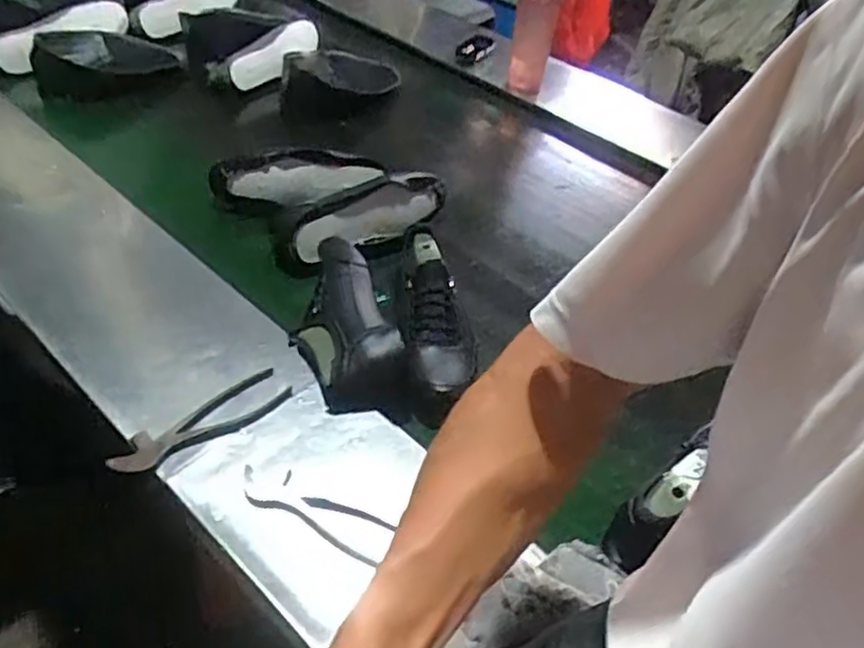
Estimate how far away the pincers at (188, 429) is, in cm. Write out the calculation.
Edges: (116, 472), (288, 387)
Actual size across the line of sight ~ 20.8 cm
Size in pixels = sqrt((288 - 116)**2 + (472 - 387)**2) = 192 px
Focal length ~ 700 px
Distance = focal length * actual size / size in pixels = 700 * 20.8 / 192 = 75.8 cm
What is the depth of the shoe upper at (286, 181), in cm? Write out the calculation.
Edges: (211, 193), (380, 163)
Actual size across the line of sight ~ 25.8 cm
Size in pixels = sqrt((380 - 211)**2 + (193 - 163)**2) = 172 px
Distance = focal length * actual size / size in pixels = 700 * 25.8 / 172 = 105.0 cm
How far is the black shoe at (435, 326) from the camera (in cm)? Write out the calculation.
Edges: (414, 226), (440, 424)
Actual size across the line of sight ~ 25.5 cm
Size in pixels = sqrt((440 - 414)**2 + (424 - 226)**2) = 200 px
Distance = focal length * actual size / size in pixels = 700 * 25.5 / 200 = 89.2 cm
